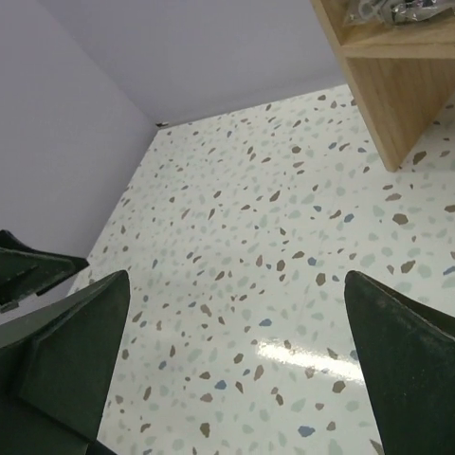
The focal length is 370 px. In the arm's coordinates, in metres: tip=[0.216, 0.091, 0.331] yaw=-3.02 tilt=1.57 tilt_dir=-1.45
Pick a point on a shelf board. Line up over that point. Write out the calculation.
Shelf board: pixel (442, 38)
Where the gripper would land: (423, 430)
Error right in the picture ≈ 0.138 m
Error up in the picture ≈ 0.238 m
Picture right, in the arm's axes = (cos(yaw), sin(yaw)) = (cos(-3.02), sin(-3.02)) = (-0.993, -0.121)
Picture up, in the arm's axes = (-sin(yaw), cos(yaw)) = (0.121, -0.993)
Move = error right × picture right + error up × picture up = 0.138 × (-0.993, -0.121) + 0.238 × (0.121, -0.993) = (-0.108, -0.253) m
Goal = tip + move = (0.216, 0.091) + (-0.108, -0.253) = (0.108, -0.162) m
Length of the move = √((-0.108)² + (-0.253)²) = 0.275 m
Lined up before moving (within 0.02 m)? 0.275 ≥ 0.02, so no
